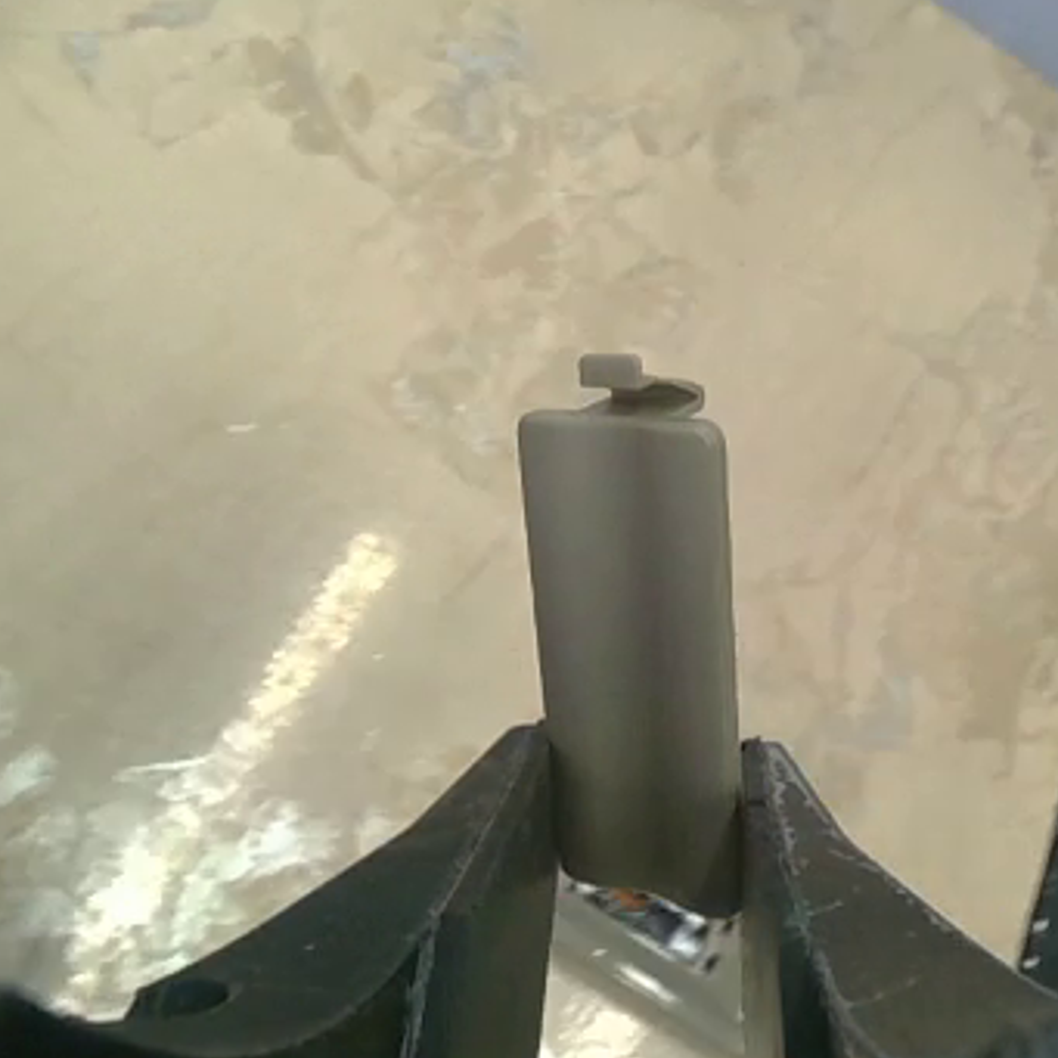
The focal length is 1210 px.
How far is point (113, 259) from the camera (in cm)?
40.4
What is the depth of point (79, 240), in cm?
40.2
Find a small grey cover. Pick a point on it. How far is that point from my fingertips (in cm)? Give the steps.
Where the fingertips would meet: at (647, 762), depth ≈ 14.8 cm
Small grey cover: at (625, 600), depth ≈ 12.3 cm
Ahead = object depth - fingertip depth = 12.3 - 14.8 = -2.5 cm
Right of the fingertips ≈ -0.1 cm
Down from the fingertips ≈ -2.1 cm
Total distance = √(ahead² + right² + down²) = √((-2.5)² + (-0.1)² + (-2.1)²) = 3.3 cm
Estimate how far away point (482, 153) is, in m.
0.48
